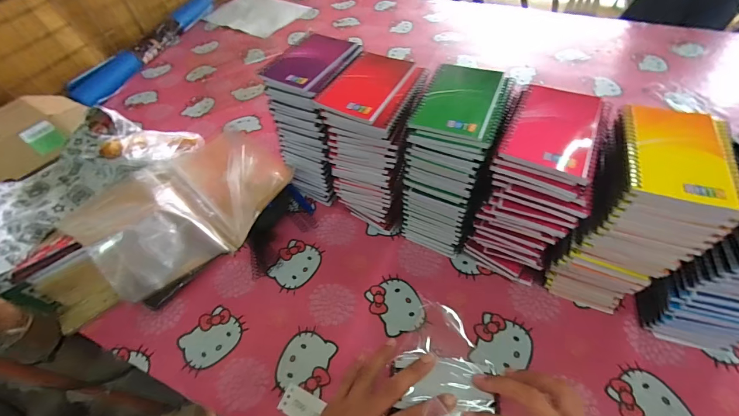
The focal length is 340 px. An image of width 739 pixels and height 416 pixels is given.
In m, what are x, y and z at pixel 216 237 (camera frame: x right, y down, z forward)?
(-0.240, 0.046, 0.529)

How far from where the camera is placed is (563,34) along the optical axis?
956 millimetres

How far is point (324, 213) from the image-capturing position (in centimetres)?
59.5

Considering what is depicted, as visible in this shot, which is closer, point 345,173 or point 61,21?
point 345,173

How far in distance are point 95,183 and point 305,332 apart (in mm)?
469

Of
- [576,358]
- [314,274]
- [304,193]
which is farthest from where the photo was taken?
[304,193]

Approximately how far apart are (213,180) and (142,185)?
122 millimetres

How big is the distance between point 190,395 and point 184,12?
1146mm

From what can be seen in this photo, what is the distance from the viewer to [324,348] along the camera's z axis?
0.459m

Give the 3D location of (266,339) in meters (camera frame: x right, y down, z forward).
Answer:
(-0.143, 0.183, 0.469)

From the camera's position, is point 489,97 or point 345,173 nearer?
point 489,97

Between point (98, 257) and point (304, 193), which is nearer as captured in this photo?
point (98, 257)

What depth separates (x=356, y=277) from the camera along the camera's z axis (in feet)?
1.697

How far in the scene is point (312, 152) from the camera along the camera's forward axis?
0.528 metres

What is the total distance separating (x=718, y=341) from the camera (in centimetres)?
41.5

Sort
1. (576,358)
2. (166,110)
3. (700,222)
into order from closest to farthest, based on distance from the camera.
(700,222)
(576,358)
(166,110)

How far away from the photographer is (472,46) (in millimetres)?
917

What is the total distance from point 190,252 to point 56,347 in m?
0.219

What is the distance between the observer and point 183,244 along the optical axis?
1.664 feet

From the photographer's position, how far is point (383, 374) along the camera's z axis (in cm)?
31.9

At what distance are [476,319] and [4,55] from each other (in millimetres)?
1149

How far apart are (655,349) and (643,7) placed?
5.566 feet

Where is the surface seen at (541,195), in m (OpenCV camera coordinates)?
(0.184, -0.013, 0.360)
